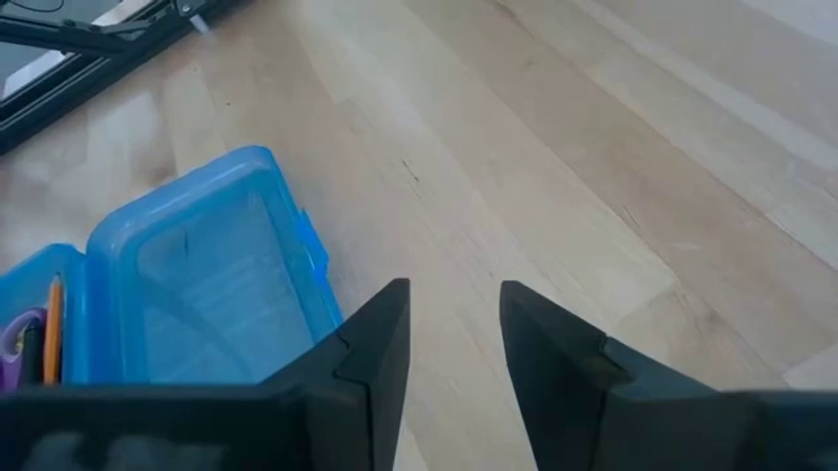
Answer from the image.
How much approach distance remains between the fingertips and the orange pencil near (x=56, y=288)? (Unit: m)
0.145m

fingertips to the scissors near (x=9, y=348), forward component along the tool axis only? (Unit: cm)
13.1cm

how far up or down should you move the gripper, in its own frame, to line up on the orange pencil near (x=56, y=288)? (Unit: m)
down by 0.071m

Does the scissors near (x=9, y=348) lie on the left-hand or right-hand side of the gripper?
left

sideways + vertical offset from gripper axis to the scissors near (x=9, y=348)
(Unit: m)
left by 0.276m, down by 0.107m

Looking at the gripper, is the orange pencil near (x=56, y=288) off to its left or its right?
left

